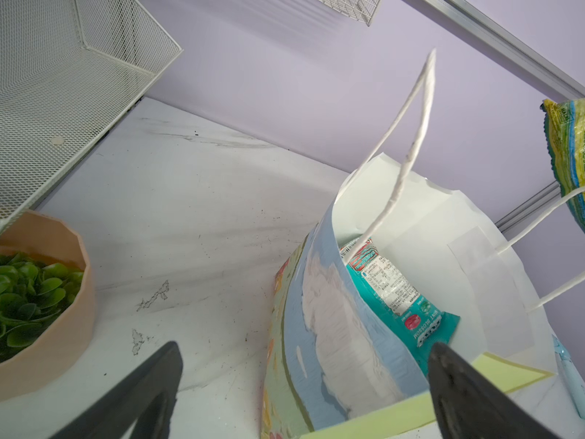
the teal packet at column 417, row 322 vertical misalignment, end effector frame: 0.123 m down.
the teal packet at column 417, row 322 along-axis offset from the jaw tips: 0.122 m.
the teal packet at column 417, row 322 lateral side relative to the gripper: Right.
